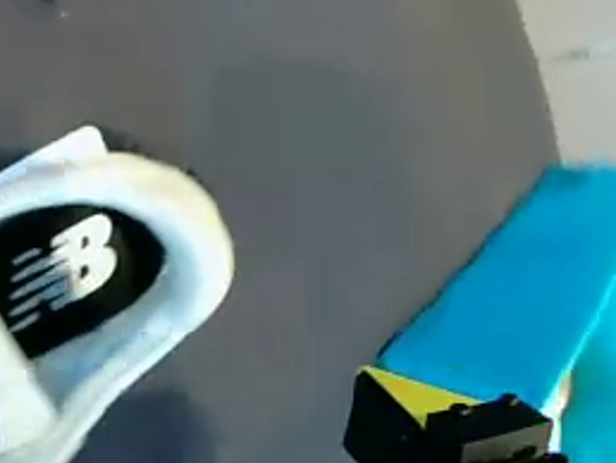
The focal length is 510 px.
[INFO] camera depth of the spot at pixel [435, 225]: 15.5 in
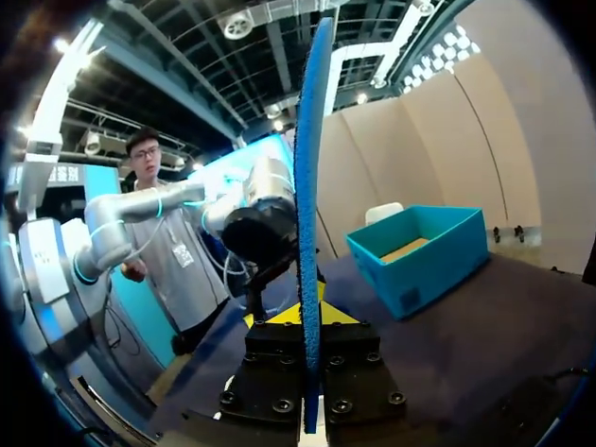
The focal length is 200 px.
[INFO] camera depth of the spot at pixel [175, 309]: 29.7 in
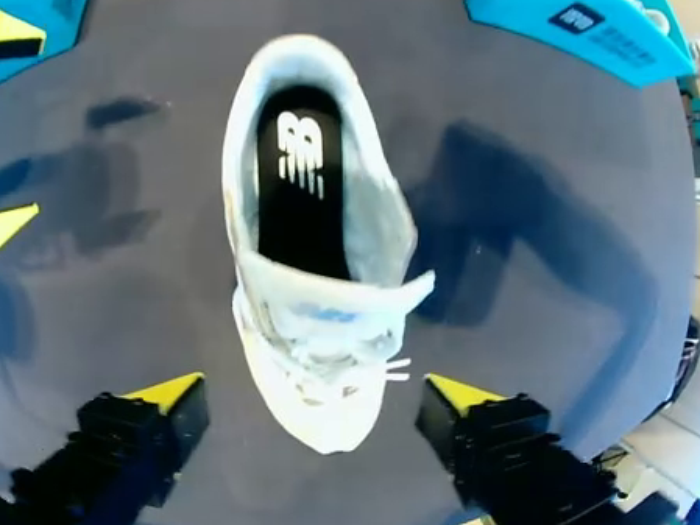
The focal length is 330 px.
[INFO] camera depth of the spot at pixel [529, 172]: 11.4 in
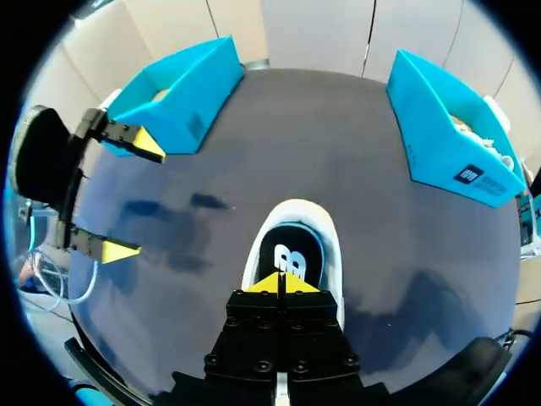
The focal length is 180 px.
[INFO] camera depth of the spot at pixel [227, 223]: 10.2 in
